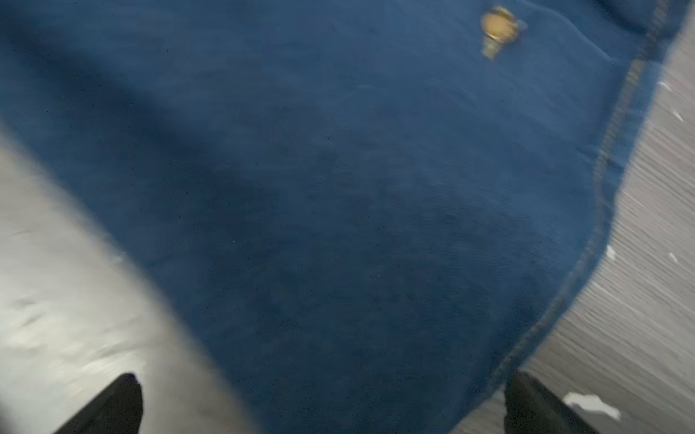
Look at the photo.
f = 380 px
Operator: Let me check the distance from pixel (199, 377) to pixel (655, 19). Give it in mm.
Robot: 298mm.
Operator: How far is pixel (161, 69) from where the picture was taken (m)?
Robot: 0.143m.
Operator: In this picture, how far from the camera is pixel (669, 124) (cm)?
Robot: 22.1cm.
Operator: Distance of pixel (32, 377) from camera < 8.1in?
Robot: Yes.
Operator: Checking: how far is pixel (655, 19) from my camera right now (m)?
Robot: 0.219m.
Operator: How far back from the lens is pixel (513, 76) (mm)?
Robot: 190mm.
